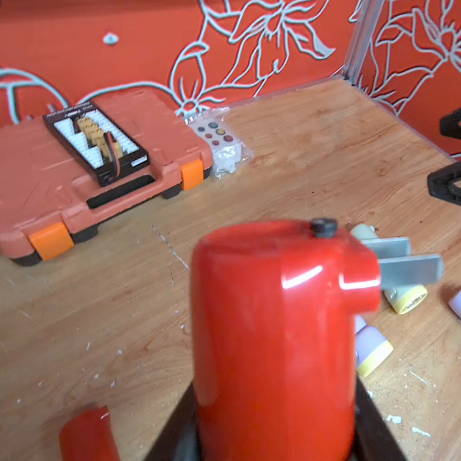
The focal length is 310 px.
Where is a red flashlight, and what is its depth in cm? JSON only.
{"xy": [275, 336], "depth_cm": 5.7}
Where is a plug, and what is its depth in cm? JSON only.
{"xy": [408, 260], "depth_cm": 8.0}
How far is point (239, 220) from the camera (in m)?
0.454
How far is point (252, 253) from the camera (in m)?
0.059
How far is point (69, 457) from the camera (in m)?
0.244
